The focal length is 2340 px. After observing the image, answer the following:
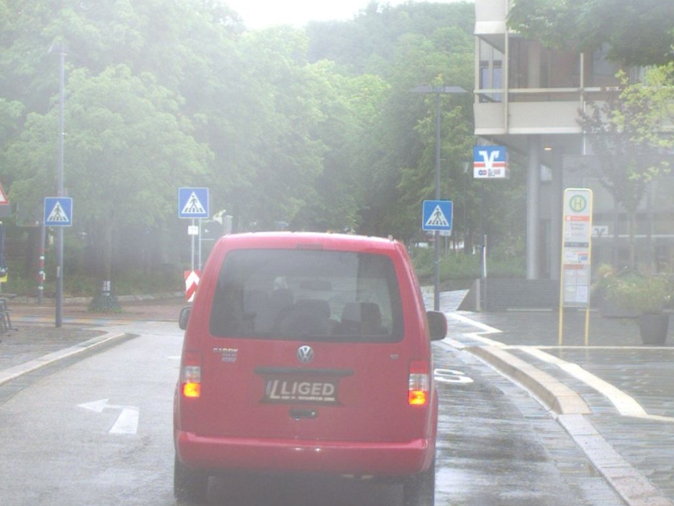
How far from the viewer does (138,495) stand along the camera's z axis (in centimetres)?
1489

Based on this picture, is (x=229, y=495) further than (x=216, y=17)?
No

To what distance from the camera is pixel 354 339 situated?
47.5ft

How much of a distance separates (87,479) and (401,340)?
338 cm

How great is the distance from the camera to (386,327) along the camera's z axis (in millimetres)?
14527

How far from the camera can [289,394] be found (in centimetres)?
1435

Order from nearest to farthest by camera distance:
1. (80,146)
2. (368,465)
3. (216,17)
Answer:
(368,465) < (80,146) < (216,17)

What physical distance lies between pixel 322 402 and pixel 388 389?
41cm

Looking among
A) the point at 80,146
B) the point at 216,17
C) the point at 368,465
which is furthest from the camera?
the point at 216,17

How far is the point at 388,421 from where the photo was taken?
47.2ft

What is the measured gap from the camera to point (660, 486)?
17.4 metres

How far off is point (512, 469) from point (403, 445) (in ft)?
2.30

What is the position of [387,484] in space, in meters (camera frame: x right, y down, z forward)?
(0.32, 1.44, 14.58)

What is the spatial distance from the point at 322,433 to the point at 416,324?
2.91 ft

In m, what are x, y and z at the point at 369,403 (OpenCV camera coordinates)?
(0.20, 0.92, 14.39)

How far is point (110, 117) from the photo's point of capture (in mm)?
59989

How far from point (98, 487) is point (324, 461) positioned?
2.60m

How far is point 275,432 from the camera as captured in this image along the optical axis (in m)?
14.4

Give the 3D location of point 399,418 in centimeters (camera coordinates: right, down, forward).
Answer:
(38, 101, 1441)

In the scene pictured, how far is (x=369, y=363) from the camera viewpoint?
1439 centimetres

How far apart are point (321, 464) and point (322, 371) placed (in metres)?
0.57
